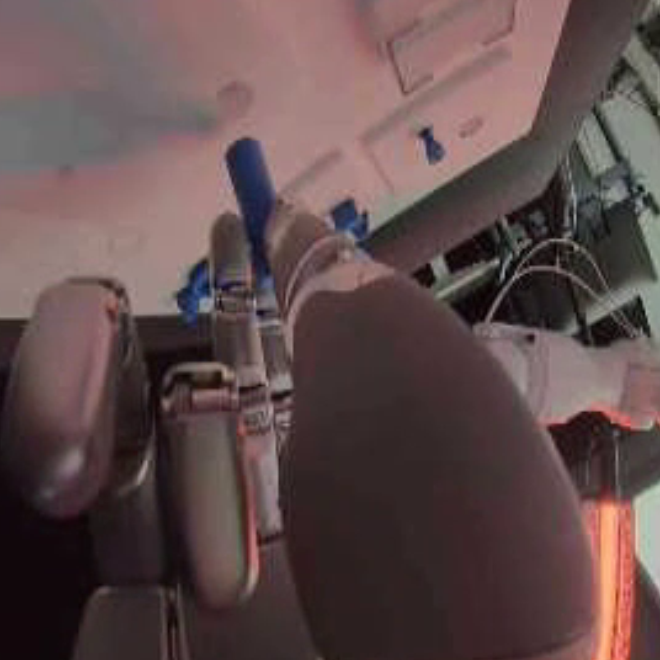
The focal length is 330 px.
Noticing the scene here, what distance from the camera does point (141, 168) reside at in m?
0.143

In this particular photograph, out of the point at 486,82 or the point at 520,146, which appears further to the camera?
the point at 520,146

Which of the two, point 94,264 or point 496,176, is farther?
point 496,176

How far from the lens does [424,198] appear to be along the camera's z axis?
0.357m

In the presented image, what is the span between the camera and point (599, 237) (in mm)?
1211

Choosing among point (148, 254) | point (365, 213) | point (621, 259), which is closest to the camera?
point (148, 254)

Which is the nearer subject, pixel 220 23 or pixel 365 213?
pixel 220 23

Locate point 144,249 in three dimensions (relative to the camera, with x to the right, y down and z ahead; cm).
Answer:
(-12.7, -4.4, 20.4)

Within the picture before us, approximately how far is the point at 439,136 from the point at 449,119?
1.8cm

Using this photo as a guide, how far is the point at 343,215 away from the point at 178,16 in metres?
0.186

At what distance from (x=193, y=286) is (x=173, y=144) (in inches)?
5.34

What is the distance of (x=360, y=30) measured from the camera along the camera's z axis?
12.9cm

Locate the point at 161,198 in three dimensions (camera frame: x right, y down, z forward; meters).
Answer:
(-0.097, -0.060, 0.170)

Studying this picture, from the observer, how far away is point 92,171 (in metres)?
0.126

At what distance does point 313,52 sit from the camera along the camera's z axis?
132 millimetres

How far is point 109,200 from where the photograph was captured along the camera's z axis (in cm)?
14.9

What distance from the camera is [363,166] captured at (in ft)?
0.771

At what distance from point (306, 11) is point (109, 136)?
3.66 inches

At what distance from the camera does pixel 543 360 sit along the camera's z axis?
357 mm

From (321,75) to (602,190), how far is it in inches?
67.58

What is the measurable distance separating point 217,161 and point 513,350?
343mm

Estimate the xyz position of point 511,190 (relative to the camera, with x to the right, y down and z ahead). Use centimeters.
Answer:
(30.3, -19.0, 48.8)

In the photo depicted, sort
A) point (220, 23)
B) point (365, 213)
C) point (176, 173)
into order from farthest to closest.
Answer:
point (365, 213) > point (176, 173) > point (220, 23)
